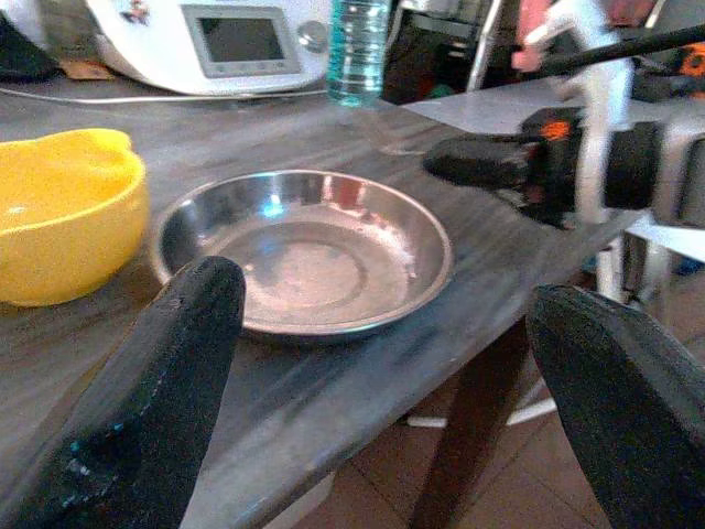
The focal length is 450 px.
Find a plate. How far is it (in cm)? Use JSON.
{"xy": [303, 250], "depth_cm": 27.9}
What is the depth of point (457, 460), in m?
0.633
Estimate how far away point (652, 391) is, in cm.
6.2
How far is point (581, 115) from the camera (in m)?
0.245
